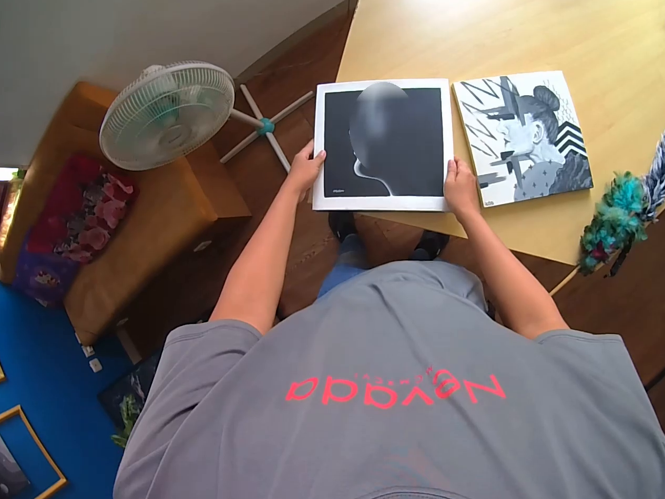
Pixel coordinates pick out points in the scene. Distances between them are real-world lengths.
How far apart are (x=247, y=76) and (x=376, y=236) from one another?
1.048 meters

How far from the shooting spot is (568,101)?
0.555m

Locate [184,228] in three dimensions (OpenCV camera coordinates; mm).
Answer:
(-603, -81, 1222)

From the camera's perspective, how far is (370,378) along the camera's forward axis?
268mm

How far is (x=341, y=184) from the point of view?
0.672 metres

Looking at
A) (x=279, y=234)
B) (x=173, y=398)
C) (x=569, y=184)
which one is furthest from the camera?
(x=569, y=184)

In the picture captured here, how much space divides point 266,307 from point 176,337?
13.3 centimetres

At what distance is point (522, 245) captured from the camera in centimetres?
64.9

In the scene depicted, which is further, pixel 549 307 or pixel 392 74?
pixel 392 74

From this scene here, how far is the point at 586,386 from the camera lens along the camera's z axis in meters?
0.195

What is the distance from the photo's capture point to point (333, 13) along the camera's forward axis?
1322 millimetres

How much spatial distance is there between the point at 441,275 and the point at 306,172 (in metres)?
0.314

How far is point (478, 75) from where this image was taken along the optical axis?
2.085 ft

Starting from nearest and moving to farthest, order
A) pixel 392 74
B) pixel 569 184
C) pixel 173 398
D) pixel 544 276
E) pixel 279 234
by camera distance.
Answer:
pixel 173 398 < pixel 279 234 < pixel 569 184 < pixel 392 74 < pixel 544 276

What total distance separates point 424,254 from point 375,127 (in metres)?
0.818

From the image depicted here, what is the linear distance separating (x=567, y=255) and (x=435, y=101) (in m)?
0.473

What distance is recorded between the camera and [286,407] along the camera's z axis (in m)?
0.226

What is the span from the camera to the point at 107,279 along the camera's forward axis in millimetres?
1293

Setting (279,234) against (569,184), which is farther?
(569,184)

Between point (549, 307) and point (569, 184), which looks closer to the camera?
point (549, 307)

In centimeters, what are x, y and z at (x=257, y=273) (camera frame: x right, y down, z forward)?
(-10.7, 3.5, 45.4)

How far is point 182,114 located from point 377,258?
936mm

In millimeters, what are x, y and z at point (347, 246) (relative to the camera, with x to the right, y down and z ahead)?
(63, -14, 1395)
